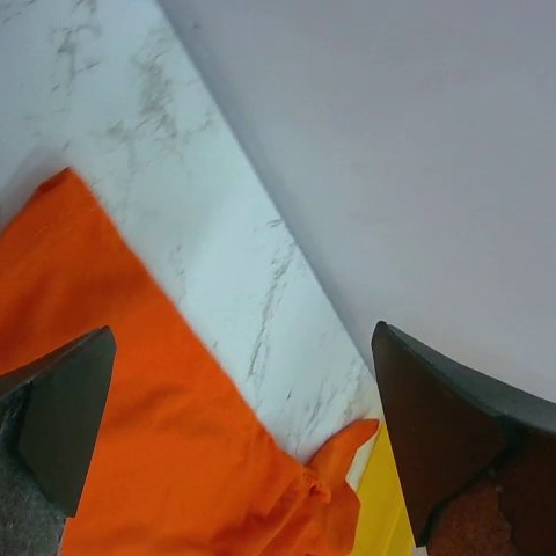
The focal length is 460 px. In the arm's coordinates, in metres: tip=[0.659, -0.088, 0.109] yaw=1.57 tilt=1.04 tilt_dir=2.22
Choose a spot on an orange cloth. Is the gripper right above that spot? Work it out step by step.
Orange cloth: pixel (188, 477)
Going straight down, the gripper lands at: (90, 288)
Gap right in the image ≈ 0.056 m
Gap up in the image ≈ -0.144 m
Image right, in the arm's axes = (cos(yaw), sin(yaw)) = (cos(1.57), sin(1.57)) = (0.001, 1.000)
Image up, in the arm's axes = (-sin(yaw), cos(yaw)) = (-1.000, 0.001)
Move = gap right × image right + gap up × image up = 0.056 × (0.001, 1.000) + (-0.144) × (-1.000, 0.001) = (0.144, 0.056) m
Goal = tip + move = (0.659, -0.088) + (0.144, 0.056) = (0.803, -0.032) m
Distance to move = √(0.144² + 0.056²) = 0.155 m
Lined up (within 0.02 m)? 0.155 ≥ 0.02, so no
